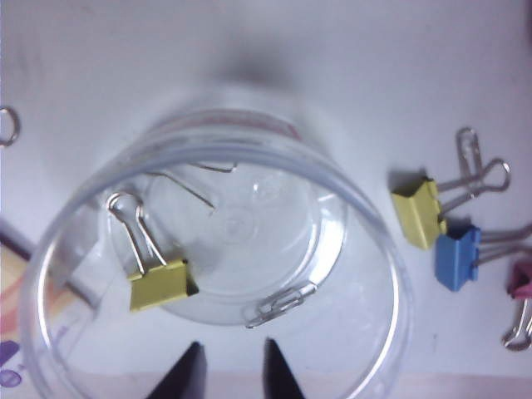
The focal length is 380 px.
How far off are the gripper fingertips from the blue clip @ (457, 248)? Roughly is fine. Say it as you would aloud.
Eleven centimetres
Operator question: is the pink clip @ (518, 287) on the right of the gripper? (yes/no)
Yes
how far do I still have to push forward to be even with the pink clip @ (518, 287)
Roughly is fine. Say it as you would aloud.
Seven centimetres
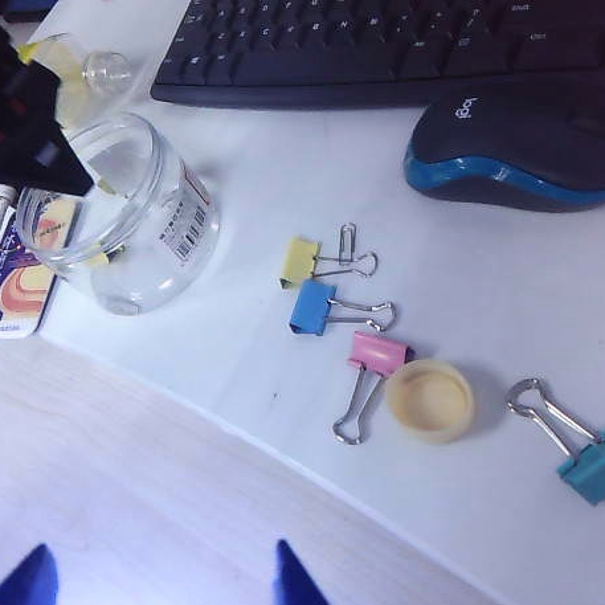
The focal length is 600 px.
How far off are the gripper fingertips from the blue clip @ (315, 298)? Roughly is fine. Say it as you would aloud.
Twenty-one centimetres
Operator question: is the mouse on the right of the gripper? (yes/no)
Yes
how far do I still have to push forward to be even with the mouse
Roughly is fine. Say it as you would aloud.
Nineteen centimetres
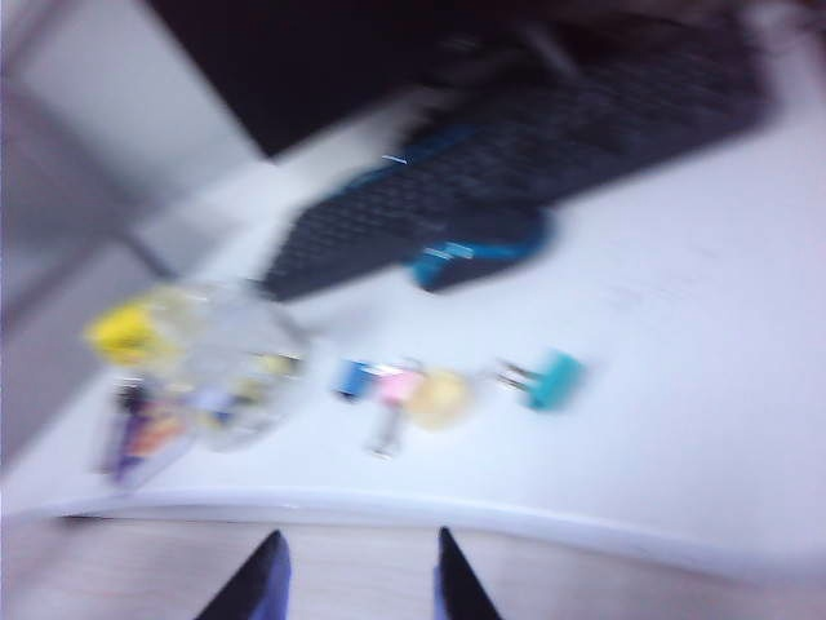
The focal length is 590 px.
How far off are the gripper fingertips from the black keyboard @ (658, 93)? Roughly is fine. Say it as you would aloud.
Thirty-six centimetres
